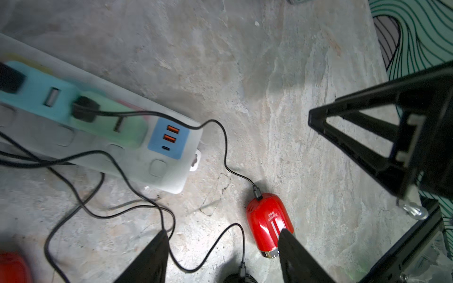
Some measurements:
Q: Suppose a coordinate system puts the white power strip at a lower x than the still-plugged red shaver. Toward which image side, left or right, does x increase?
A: right
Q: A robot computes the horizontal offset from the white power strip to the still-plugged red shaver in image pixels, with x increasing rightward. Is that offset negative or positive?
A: positive
